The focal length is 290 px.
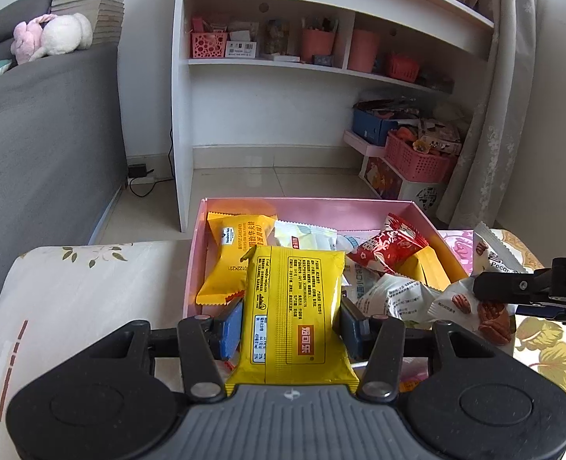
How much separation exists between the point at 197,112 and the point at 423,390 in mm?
1084

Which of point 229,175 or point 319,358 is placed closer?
point 319,358

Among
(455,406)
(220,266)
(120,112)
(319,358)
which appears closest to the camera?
(455,406)

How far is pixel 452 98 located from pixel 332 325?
113.1 centimetres

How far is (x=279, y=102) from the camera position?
1.018 meters

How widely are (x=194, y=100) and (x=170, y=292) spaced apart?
890 mm

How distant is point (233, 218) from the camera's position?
0.900ft

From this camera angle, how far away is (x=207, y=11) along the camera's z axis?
0.643 metres

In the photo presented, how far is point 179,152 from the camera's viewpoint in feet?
2.163

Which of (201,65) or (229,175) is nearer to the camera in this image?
(201,65)

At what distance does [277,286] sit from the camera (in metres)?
0.132

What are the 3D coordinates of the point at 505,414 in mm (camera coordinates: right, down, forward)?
(48, 40, 39)

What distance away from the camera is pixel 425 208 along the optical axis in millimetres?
972

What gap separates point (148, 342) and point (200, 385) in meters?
0.032

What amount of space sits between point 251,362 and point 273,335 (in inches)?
0.59

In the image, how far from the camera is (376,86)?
1019 mm

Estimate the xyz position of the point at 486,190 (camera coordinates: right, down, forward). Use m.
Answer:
(0.602, -0.123, 0.710)

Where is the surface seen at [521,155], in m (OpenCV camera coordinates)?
(0.768, -0.250, 0.687)

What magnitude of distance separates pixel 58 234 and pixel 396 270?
607 mm

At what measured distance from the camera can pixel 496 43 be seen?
0.502 m

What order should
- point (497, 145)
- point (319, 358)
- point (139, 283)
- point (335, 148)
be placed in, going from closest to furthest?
point (319, 358)
point (139, 283)
point (497, 145)
point (335, 148)

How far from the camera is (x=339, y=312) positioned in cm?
12.6

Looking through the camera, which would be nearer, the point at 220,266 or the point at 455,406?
the point at 455,406
